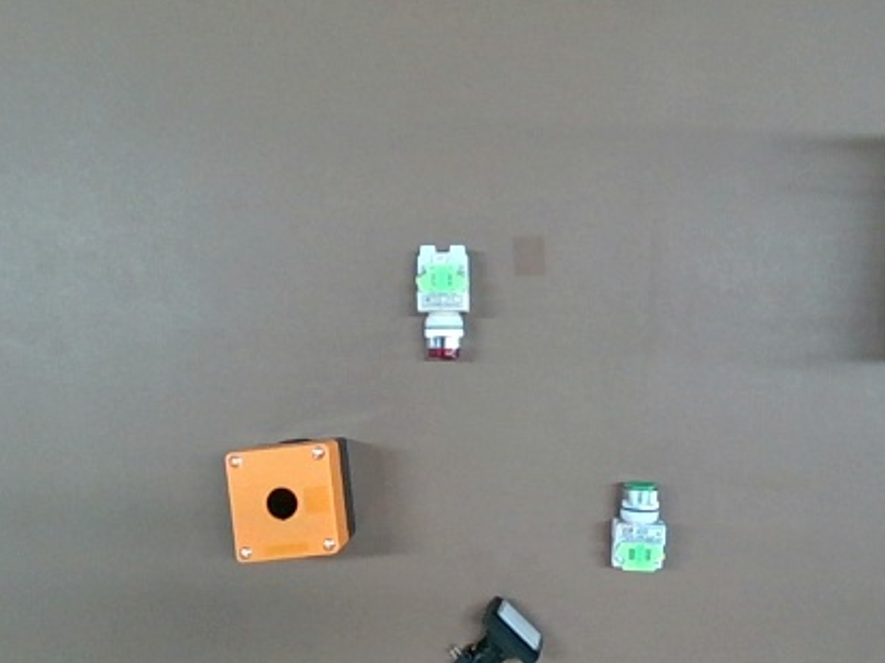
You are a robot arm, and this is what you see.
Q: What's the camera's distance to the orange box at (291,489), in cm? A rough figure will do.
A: Approx. 57 centimetres
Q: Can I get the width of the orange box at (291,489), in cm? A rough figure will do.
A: Approx. 8 centimetres
